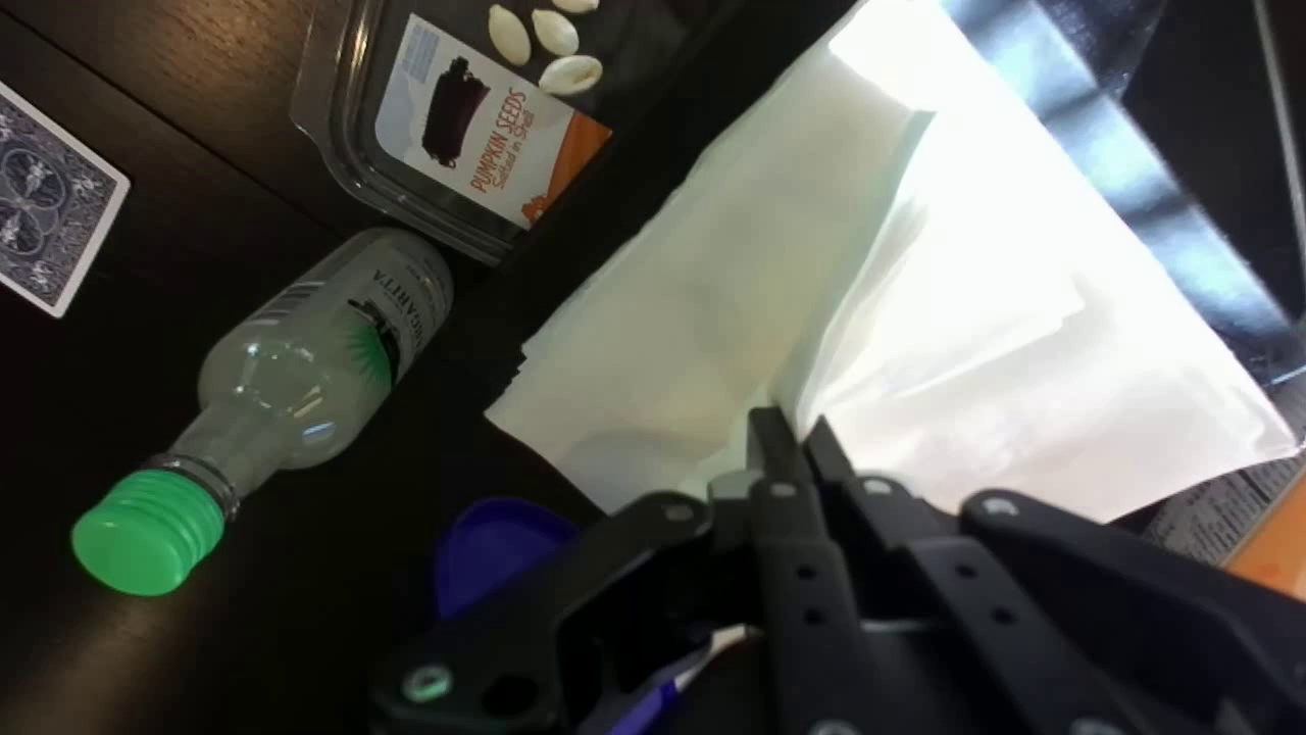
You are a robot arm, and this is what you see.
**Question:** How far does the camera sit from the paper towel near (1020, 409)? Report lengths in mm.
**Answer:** It's 194 millimeters away.

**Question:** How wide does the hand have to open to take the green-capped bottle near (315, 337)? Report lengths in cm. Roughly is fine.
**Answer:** Approximately 4 centimeters.

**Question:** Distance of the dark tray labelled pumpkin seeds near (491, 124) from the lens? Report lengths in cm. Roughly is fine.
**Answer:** 27 centimeters, roughly.

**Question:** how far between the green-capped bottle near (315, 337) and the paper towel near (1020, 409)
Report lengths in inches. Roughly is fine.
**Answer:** My estimate is 8 inches.

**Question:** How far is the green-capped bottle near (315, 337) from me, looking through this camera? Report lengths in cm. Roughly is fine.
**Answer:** Close to 22 centimeters.

